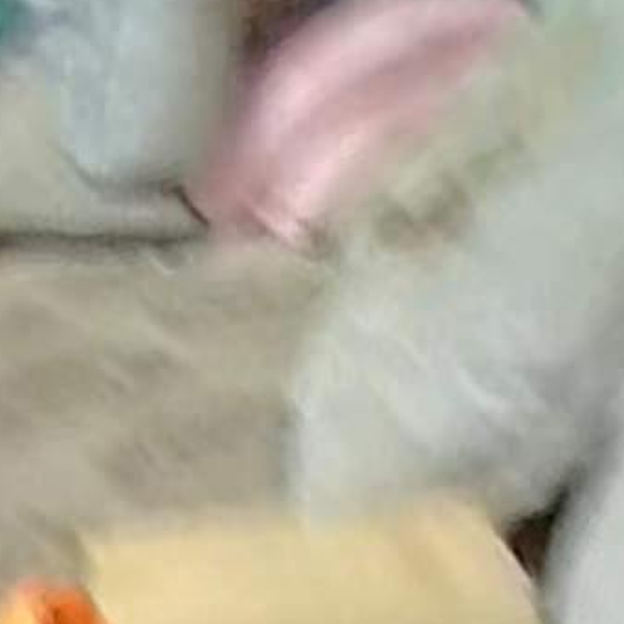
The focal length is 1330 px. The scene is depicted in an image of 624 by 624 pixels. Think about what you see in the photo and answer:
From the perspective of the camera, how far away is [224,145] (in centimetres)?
189.2

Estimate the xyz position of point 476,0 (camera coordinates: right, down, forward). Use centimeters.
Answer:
(19.9, -37.8, 173.0)

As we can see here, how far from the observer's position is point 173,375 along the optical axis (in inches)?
54.41

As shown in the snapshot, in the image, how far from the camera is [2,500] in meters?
1.264

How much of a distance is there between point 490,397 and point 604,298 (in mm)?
131

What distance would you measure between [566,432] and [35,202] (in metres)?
1.120

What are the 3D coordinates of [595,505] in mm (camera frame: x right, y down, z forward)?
(179, 123, 849)

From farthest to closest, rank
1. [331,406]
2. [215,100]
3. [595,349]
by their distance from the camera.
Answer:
[215,100] > [331,406] > [595,349]

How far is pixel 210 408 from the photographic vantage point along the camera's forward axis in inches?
51.57

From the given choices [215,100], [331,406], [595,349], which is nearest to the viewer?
[595,349]

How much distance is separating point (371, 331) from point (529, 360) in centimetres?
26.6

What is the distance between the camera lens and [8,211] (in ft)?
6.193

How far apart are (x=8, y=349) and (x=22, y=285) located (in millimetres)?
403

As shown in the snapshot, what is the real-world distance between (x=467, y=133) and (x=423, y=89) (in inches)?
15.63

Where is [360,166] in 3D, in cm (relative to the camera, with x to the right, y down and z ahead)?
(6.4, -19.5, 186.9)

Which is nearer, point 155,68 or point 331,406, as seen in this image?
point 331,406

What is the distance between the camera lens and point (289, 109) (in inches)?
72.30

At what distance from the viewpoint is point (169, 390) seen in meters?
1.364

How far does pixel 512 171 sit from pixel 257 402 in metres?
0.321

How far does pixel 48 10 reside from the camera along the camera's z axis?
270.3cm

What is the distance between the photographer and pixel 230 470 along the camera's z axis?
1215mm

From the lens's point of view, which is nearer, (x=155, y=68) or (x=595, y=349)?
(x=595, y=349)
